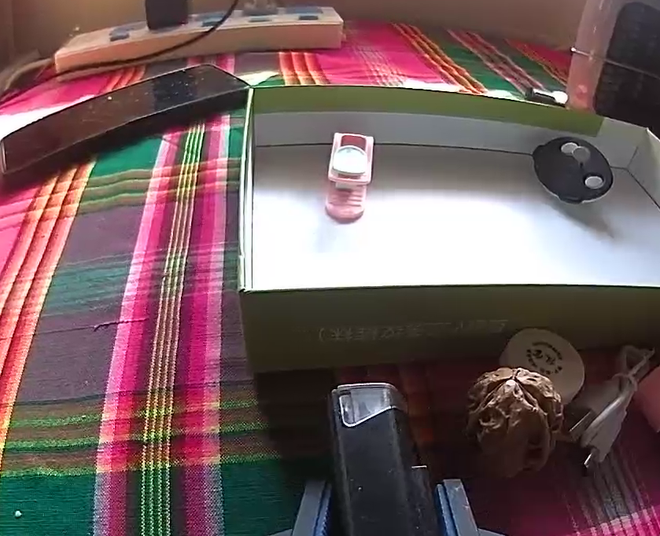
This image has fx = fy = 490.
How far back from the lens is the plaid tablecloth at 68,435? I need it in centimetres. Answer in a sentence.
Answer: The z-distance from the camera to the plaid tablecloth at 68,435 is 12.9 centimetres.
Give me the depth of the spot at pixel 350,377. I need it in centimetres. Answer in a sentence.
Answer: The image puts the spot at pixel 350,377 at a depth of 14.9 centimetres.
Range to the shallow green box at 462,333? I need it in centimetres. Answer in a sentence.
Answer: Seen from the camera, the shallow green box at 462,333 lies at a depth of 14.5 centimetres.
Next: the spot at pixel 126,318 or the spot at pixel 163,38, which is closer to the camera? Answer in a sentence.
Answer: For the spot at pixel 126,318 versus the spot at pixel 163,38, closer to the camera is the spot at pixel 126,318.
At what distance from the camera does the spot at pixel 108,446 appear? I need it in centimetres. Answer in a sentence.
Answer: The spot at pixel 108,446 is at a depth of 12.8 centimetres.
